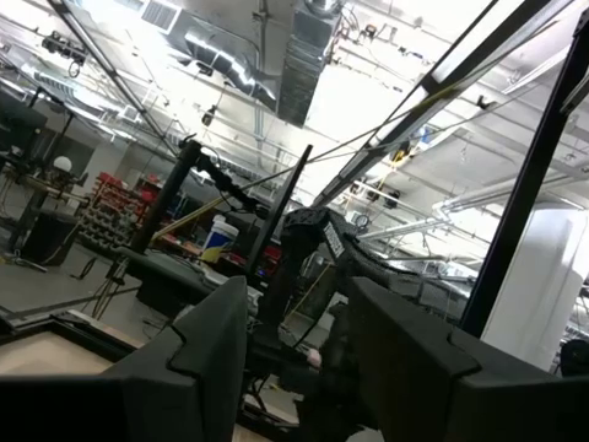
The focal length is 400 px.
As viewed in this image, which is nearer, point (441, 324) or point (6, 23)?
point (441, 324)

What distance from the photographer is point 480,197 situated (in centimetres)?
409.5

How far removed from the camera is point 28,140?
12.002 ft

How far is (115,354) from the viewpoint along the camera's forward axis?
717 mm

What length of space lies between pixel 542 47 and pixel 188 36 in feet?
9.466

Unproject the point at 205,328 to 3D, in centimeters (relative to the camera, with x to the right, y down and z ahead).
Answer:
(-1.7, 2.0, 7.2)

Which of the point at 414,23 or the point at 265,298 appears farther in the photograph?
the point at 414,23

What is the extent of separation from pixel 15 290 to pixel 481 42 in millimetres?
3536

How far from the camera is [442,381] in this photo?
0.062 meters

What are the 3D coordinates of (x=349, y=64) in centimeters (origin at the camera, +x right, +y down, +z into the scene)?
(46.7, -135.9, 350.4)

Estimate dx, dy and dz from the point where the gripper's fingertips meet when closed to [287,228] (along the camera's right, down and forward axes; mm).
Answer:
(-16, -4, 663)

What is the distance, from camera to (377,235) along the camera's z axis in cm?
551.1

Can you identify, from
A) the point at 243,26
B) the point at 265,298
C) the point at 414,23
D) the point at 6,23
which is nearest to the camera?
the point at 265,298

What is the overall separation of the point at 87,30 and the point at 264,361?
4914 millimetres

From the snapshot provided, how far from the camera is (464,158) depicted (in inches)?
160.59

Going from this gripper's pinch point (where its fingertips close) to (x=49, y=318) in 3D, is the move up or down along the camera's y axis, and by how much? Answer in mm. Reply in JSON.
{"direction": "down", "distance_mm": 170}

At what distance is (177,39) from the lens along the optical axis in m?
3.754

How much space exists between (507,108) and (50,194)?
446.5 centimetres

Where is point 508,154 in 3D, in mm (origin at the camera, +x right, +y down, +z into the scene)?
(1895, -594, 3675)

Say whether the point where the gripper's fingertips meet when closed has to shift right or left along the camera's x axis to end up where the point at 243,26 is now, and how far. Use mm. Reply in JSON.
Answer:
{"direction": "left", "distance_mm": 470}

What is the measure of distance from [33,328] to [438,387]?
2.586ft

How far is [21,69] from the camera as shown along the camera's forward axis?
475.5 cm

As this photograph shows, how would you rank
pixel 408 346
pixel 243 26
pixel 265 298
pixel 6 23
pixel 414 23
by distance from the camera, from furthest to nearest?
1. pixel 6 23
2. pixel 243 26
3. pixel 414 23
4. pixel 265 298
5. pixel 408 346

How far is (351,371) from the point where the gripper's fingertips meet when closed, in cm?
41.1

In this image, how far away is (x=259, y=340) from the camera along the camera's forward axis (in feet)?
2.377

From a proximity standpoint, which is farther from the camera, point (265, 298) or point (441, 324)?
point (265, 298)

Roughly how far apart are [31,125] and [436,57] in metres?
3.672
